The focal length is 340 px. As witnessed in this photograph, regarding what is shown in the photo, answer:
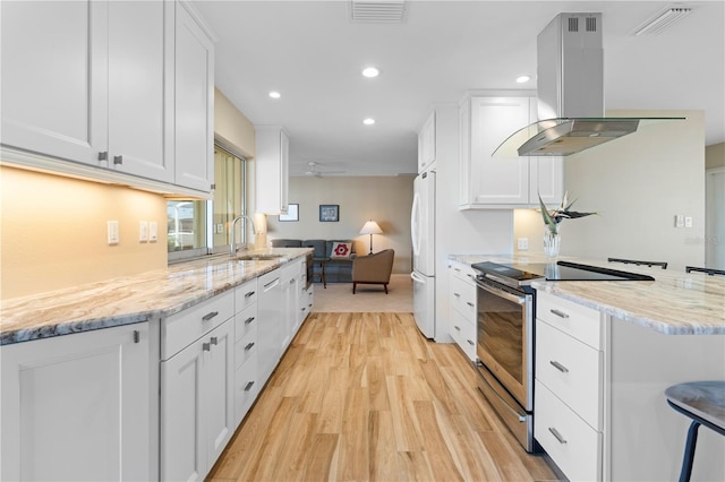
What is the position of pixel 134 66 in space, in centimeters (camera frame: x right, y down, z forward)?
(-101, -77, 150)

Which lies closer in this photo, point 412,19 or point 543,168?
point 412,19

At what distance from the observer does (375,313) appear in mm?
4707

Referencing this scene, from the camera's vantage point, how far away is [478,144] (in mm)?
3266

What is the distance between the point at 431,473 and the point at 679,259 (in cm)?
373

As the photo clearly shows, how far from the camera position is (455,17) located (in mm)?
2100

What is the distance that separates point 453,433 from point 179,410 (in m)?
1.43

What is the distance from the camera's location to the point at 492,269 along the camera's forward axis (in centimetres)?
223

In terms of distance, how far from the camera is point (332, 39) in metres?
2.33

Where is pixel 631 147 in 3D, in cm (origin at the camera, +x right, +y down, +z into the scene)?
(284, -99, 359)

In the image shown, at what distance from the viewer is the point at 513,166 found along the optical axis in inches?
128

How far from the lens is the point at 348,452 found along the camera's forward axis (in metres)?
1.76

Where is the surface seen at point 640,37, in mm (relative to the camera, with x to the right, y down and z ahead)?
(1893, -1384, 2311)

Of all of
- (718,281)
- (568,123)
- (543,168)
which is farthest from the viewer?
(543,168)

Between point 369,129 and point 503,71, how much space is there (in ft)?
6.56

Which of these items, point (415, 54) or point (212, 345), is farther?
point (415, 54)

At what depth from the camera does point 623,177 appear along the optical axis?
359 centimetres

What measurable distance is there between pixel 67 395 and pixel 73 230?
2.86ft

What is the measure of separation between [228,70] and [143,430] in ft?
8.69

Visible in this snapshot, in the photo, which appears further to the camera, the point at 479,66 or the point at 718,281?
the point at 479,66

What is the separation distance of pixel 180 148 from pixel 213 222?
162cm

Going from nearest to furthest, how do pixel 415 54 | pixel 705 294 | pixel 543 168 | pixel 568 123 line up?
pixel 705 294 < pixel 568 123 < pixel 415 54 < pixel 543 168

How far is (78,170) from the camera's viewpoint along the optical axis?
1263 mm
